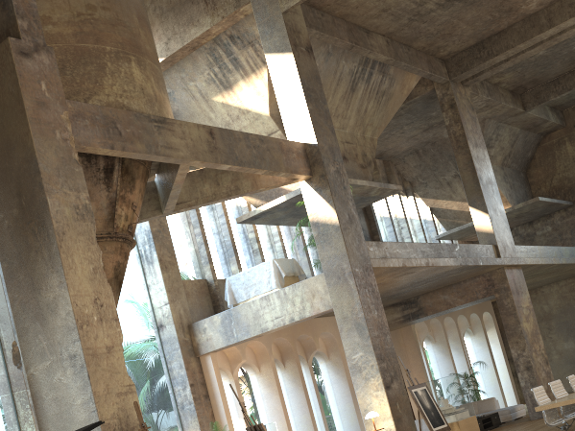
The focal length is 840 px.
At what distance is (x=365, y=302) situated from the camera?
49.5ft

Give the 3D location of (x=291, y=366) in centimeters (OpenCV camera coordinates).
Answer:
(9, 362, 2008)

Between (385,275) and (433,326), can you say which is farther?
(433,326)

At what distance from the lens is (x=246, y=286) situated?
17931mm

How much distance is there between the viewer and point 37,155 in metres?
9.63

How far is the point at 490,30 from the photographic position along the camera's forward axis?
21.3 metres

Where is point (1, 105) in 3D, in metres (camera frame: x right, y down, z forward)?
(-3.31, -1.25, 10.01)

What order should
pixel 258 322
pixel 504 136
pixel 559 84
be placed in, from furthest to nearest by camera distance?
1. pixel 504 136
2. pixel 559 84
3. pixel 258 322

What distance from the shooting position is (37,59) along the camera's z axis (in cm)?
1017

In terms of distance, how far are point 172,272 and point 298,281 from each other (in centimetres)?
274

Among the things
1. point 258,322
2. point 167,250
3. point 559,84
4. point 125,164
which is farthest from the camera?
point 559,84

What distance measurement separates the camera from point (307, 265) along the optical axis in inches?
875

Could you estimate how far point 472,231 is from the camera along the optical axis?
2911 centimetres

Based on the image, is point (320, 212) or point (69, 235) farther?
point (320, 212)

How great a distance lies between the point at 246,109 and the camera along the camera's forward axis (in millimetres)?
18473

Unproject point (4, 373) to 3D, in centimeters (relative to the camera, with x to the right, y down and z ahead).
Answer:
(-1360, 755, 3972)

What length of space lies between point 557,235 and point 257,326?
16.2 meters

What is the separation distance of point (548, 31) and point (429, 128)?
552cm

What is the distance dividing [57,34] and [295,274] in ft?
24.8

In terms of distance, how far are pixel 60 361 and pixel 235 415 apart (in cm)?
4615

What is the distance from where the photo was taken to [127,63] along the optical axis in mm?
12905

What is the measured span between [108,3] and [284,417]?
1002 cm

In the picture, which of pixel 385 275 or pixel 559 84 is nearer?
pixel 385 275
